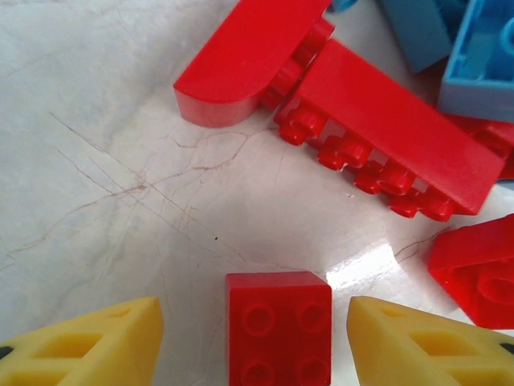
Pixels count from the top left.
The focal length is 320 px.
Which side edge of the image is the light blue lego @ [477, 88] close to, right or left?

right

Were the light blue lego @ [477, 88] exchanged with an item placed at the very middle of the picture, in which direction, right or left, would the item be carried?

right

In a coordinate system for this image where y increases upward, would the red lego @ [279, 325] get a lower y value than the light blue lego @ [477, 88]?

yes

